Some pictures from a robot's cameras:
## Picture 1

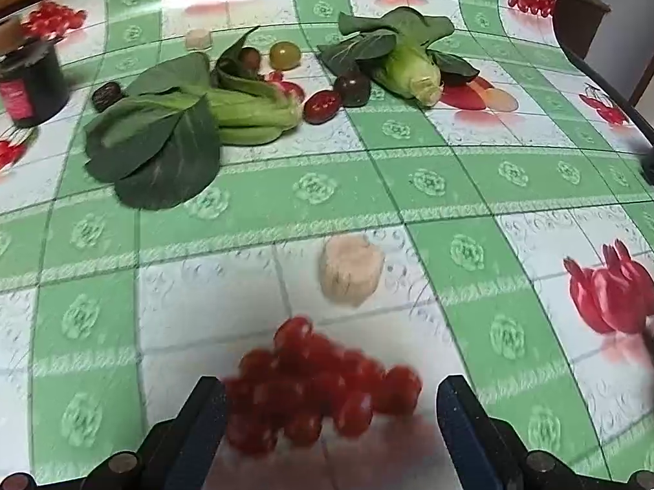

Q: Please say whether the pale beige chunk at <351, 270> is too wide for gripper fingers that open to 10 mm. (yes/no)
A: yes
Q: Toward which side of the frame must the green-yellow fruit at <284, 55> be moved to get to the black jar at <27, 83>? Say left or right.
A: left
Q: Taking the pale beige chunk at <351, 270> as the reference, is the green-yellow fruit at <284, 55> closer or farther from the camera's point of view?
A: farther
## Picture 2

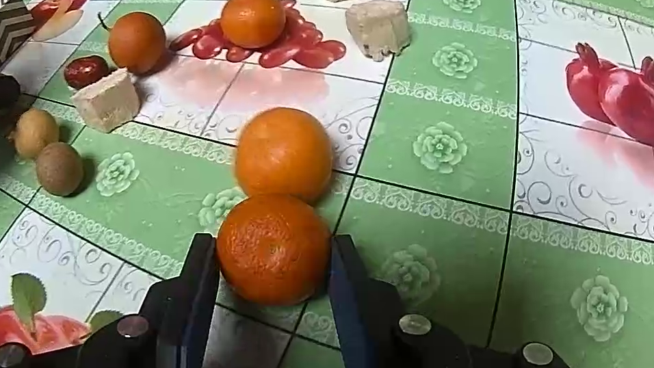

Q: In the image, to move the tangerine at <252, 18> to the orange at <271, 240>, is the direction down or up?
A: down
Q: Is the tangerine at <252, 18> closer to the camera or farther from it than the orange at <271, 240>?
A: farther
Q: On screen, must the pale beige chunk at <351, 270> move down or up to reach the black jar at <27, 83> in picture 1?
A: up
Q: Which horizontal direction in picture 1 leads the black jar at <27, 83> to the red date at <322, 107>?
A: right
